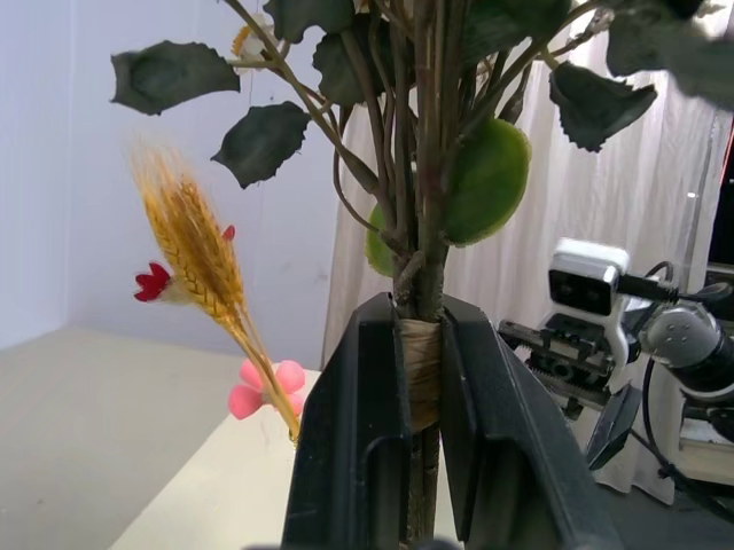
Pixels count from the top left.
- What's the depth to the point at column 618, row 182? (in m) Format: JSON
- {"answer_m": 1.154}
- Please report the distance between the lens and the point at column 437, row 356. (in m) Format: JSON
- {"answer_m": 0.086}
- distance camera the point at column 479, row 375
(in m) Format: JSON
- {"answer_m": 0.070}
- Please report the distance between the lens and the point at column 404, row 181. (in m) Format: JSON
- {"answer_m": 0.088}
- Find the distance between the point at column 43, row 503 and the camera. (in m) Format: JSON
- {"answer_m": 0.394}
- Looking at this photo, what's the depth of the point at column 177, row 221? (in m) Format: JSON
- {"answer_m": 0.234}
